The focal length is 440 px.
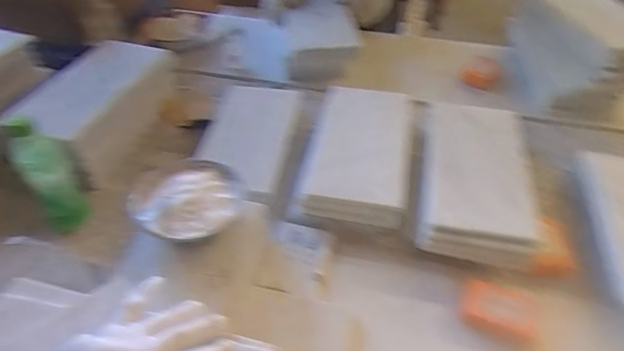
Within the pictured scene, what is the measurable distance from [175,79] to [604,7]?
0.911 meters

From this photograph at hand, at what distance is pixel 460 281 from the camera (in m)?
0.627

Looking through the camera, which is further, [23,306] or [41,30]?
[41,30]

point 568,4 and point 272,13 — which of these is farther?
point 272,13

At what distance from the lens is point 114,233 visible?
72.3 centimetres

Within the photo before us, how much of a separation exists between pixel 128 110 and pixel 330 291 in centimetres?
50.1

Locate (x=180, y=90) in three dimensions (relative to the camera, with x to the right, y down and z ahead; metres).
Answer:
(-0.309, -0.200, 1.029)

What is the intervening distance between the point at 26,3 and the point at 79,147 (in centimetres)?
46.1

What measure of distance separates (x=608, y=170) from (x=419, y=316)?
44.7 cm

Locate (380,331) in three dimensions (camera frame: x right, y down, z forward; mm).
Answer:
(90, 206, 581)

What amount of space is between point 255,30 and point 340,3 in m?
0.247

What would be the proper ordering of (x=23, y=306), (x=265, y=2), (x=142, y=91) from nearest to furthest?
(x=23, y=306) < (x=142, y=91) < (x=265, y=2)

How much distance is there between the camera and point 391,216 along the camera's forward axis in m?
0.673

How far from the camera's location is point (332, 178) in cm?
72.7

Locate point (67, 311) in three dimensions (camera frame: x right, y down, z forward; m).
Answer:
(-0.246, 0.136, 0.440)

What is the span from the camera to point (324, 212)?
0.702 m

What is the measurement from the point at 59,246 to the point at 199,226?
1.002ft

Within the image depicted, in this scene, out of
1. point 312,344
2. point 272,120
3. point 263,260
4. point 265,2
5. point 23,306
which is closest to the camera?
point 23,306

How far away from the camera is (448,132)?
78.0 cm

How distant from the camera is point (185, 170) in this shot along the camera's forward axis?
648 mm

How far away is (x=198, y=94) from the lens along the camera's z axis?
100.4cm

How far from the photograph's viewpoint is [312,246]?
68.6 cm
